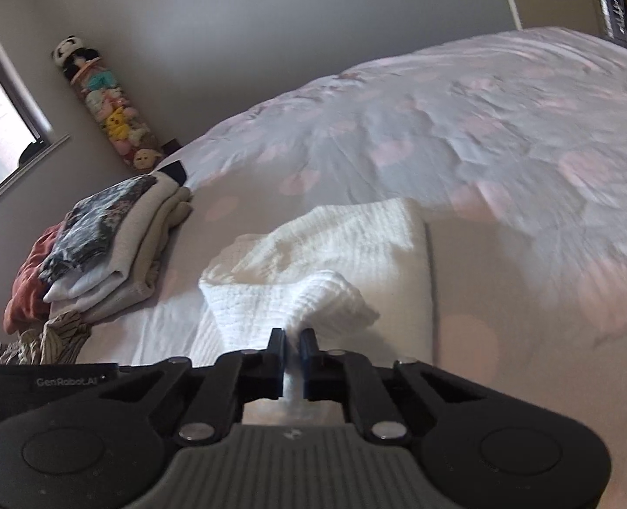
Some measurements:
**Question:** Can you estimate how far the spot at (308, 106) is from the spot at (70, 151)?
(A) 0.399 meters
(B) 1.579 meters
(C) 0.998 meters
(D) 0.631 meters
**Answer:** (B) 1.579 meters

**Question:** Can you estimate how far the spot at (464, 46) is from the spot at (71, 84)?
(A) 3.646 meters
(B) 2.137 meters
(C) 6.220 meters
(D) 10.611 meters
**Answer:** (B) 2.137 meters

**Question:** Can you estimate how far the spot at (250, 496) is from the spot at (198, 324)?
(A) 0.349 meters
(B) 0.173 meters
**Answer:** (A) 0.349 meters

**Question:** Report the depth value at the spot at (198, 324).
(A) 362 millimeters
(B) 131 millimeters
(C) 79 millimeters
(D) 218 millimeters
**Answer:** (A) 362 millimeters

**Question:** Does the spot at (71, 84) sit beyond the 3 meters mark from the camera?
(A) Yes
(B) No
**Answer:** (B) No

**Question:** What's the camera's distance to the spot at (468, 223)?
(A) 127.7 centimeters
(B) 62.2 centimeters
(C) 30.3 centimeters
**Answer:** (C) 30.3 centimeters

